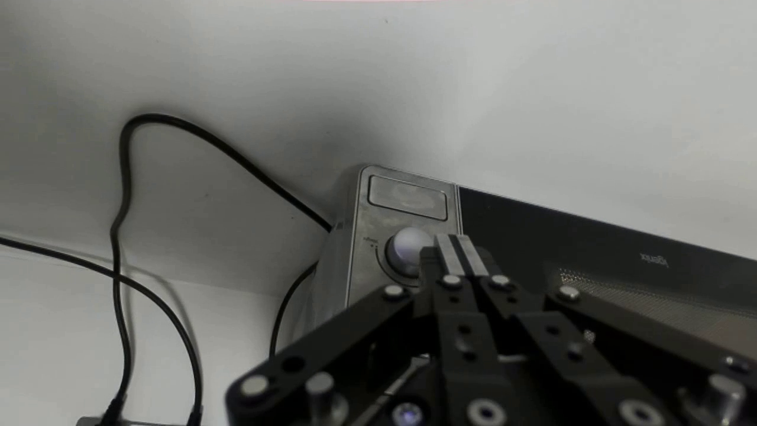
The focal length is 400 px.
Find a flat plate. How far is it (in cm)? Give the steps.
Position in the image: (408, 197)
Edge pixels: (368, 188), (447, 208)
Size in pixels = √((447 − 368)² + (208 − 188)²) = 81 px
Real size ≈ 6.0 cm
Depth = focal length × real size / size in pixels = 400 × 6.0 / 81 = 29.6 cm
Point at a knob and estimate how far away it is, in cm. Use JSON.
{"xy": [407, 251], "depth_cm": 25.1}
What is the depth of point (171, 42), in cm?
24.5
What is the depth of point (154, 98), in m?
0.28
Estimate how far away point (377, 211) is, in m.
0.28
